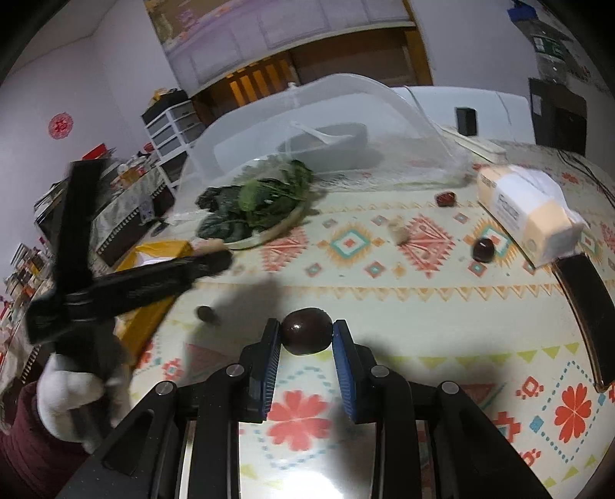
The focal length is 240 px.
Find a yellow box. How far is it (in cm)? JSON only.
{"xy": [135, 326], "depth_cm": 25.2}
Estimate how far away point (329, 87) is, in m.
0.376
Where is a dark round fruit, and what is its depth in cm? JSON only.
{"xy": [306, 328], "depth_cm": 11.2}
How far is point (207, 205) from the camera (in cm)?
39.9
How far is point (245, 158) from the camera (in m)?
0.551
